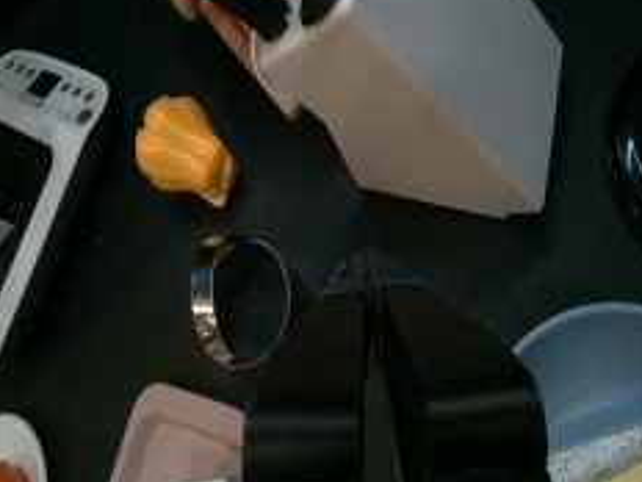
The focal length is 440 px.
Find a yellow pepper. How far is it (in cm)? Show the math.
Position in the image: (178, 148)
Opposite edges: (140, 132), (232, 161)
Apparent size = sqrt((232 - 140)**2 + (161 - 132)**2) = 96 px
Real size ~ 6.2 cm
Distance from the camera = focal length * real size / apparent size = 440 * 6.2 / 96 = 28.4 cm
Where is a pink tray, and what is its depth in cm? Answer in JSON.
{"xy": [172, 436], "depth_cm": 26.0}
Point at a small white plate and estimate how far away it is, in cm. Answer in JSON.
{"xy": [12, 439], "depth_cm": 29.5}
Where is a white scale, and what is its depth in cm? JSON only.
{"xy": [48, 112], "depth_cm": 33.6}
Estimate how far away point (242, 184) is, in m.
0.297
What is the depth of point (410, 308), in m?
0.102
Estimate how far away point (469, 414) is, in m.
0.071
